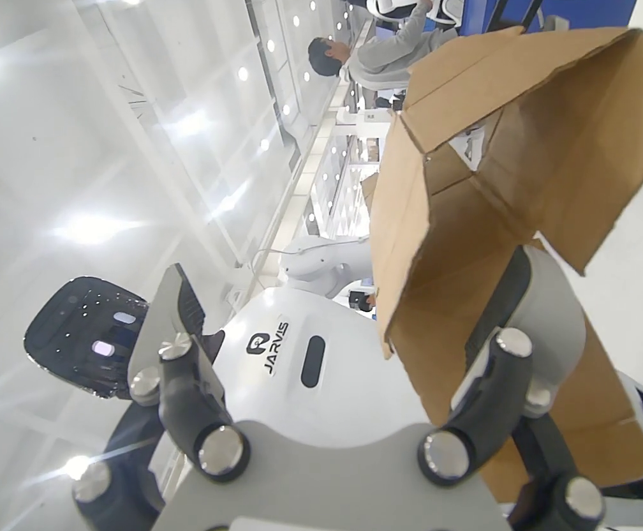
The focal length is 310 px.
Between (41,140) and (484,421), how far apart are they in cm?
388.8

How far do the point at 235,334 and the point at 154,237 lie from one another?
3.86 m

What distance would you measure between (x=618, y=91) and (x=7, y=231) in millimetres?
3785

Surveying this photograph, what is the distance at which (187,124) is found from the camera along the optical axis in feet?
13.23

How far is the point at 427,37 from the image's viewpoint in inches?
63.99

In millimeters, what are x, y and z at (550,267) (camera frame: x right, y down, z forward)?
(69, 1, 88)

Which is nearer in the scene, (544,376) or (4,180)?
(544,376)

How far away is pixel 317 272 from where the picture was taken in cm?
61.6

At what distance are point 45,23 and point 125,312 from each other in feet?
12.50

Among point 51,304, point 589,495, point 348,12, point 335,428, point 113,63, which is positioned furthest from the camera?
point 348,12

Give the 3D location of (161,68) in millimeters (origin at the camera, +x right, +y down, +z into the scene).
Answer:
(-1974, -2440, 3582)

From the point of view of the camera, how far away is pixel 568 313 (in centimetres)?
8.0

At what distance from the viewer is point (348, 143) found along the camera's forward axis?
667.7 centimetres

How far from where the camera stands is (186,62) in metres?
3.86

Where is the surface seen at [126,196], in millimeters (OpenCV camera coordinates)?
(-2189, -778, 3413)

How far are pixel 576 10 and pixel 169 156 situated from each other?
410.8 cm

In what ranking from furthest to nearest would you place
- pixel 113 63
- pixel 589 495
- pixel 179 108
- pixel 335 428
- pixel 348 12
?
pixel 348 12 > pixel 179 108 > pixel 113 63 > pixel 335 428 > pixel 589 495

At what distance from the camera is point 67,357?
0.43 metres

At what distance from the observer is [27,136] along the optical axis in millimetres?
2575

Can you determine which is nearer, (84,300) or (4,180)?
(84,300)

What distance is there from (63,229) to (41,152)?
743mm

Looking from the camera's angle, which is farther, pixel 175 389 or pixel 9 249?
pixel 9 249

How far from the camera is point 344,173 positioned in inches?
267.11
